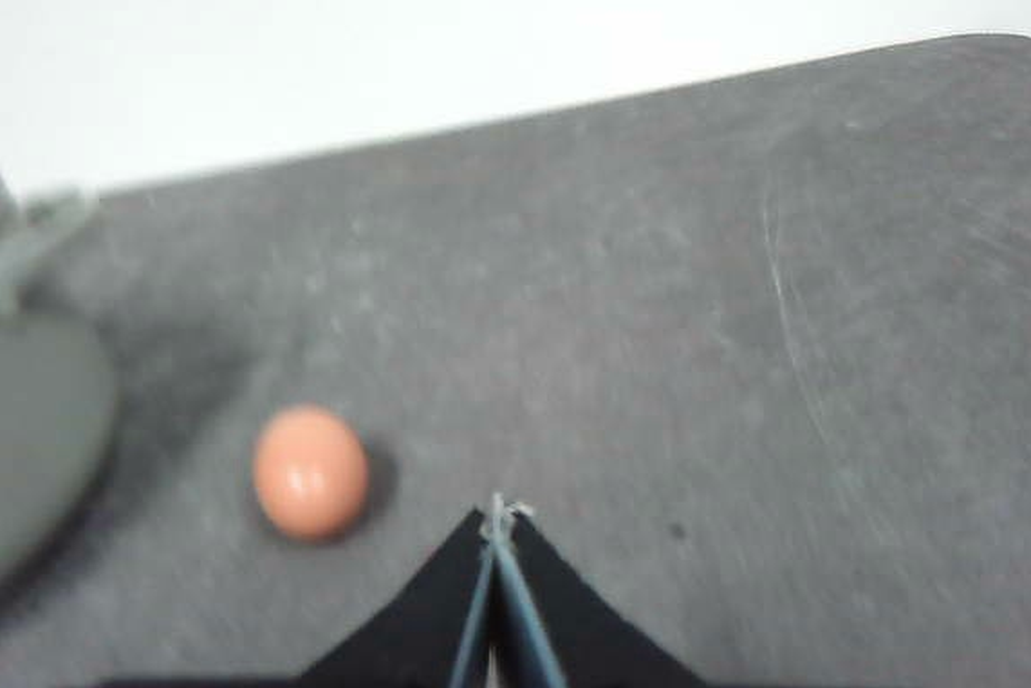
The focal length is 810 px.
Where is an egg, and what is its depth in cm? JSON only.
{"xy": [311, 466], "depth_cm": 30.5}
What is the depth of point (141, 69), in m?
0.699
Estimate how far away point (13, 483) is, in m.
0.303
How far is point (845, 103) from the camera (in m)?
0.601
